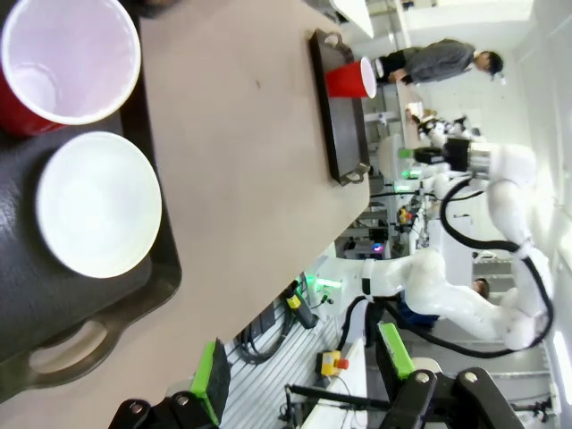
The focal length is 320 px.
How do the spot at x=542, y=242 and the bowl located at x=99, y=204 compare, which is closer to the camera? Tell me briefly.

The bowl located at x=99, y=204 is nearer the lens.

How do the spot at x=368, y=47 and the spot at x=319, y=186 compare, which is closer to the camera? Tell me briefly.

The spot at x=319, y=186 is nearer the lens.

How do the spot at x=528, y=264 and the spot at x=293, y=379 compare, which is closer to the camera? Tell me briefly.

The spot at x=528, y=264 is nearer the lens.

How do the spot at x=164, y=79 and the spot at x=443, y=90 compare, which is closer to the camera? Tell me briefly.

The spot at x=164, y=79 is nearer the lens.

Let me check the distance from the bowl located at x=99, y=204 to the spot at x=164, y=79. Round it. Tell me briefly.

Around 17 cm, point to point.

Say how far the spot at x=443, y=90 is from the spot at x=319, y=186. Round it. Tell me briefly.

I'd say 457 cm.

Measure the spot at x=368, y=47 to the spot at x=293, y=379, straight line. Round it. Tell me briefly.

roughly 366 cm

